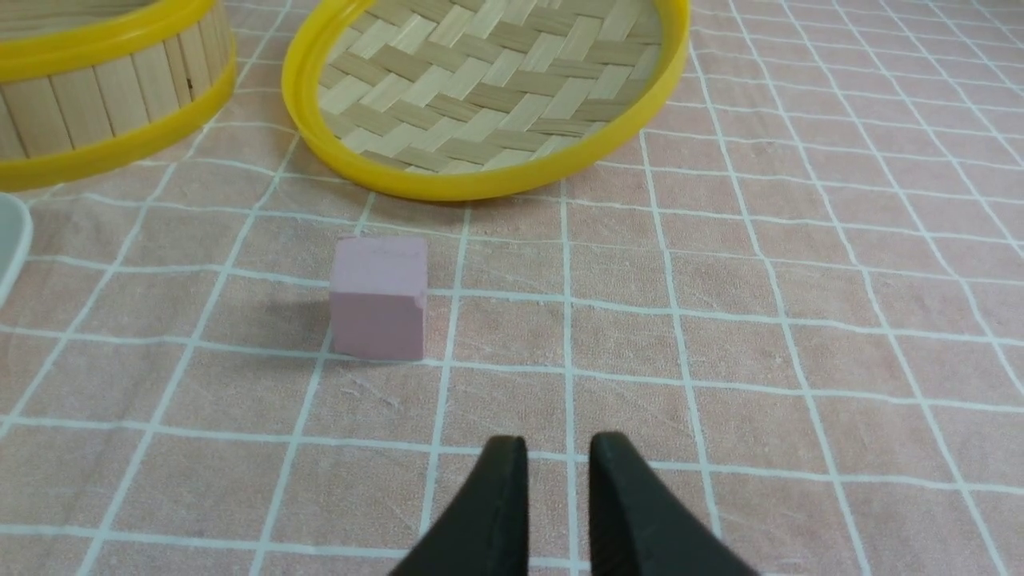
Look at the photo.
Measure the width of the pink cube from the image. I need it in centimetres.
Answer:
roughly 3.4 cm
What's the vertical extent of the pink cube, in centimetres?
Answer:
It's 3.4 cm tall.
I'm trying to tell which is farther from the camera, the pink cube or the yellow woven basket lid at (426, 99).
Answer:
The yellow woven basket lid.
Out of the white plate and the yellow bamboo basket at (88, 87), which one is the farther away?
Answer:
The yellow bamboo basket, I'd say.
